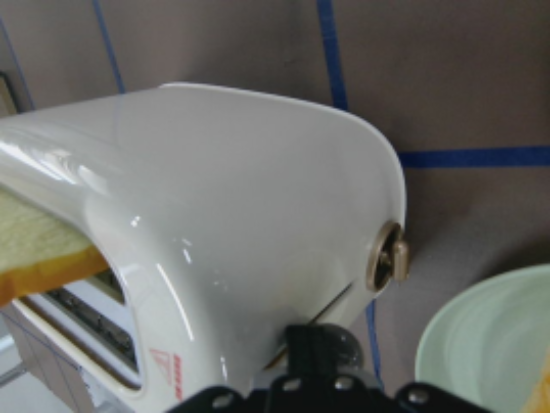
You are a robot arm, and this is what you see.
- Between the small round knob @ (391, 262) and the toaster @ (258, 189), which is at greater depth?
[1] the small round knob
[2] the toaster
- [1]
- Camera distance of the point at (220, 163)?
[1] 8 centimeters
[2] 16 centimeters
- [2]
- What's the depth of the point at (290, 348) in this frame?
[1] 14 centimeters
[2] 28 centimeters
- [1]
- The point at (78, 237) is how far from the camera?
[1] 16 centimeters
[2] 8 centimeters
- [1]
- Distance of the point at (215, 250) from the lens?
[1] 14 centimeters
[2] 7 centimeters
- [1]
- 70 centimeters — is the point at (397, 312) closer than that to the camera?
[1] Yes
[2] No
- [1]
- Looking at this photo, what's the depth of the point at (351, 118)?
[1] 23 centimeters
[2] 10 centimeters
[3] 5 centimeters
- [1]
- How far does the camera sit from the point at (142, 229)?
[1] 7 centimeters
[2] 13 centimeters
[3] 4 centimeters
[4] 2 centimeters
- [2]
